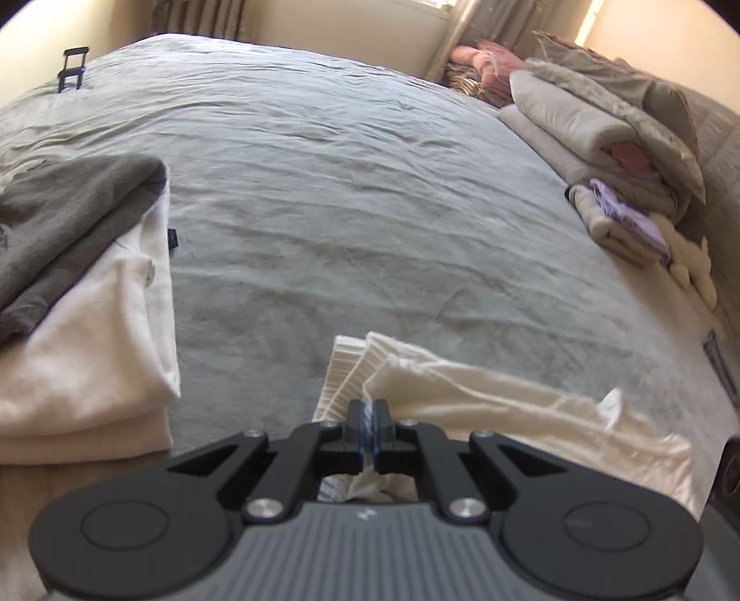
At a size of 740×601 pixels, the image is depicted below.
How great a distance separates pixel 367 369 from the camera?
0.177 m

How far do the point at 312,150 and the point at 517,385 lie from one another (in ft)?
1.146

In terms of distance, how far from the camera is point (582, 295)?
36.0 cm

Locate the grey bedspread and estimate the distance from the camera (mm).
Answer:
[351,194], 330 mm

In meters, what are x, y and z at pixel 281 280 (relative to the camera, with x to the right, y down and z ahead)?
(-0.056, -0.030, 0.228)

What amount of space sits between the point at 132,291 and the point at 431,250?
0.246 meters

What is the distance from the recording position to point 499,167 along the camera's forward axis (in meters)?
0.584

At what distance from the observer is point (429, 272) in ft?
0.923

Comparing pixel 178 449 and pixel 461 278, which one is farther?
pixel 461 278

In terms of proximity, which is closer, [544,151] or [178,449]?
[178,449]

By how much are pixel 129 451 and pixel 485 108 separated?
148.5 cm

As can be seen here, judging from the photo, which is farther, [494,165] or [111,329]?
[494,165]

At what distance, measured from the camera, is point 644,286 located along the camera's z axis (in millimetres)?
486

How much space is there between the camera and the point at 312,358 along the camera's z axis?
197 millimetres

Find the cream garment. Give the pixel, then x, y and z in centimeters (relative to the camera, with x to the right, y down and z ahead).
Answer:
(504, 407), at (8.1, 4.7, 18.6)

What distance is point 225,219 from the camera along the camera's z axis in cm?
25.2

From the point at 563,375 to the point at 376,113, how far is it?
0.576 m

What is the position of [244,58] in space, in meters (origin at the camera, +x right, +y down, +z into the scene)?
(-0.360, -0.799, 0.758)

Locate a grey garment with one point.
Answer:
(69, 222)

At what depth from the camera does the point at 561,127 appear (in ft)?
2.398
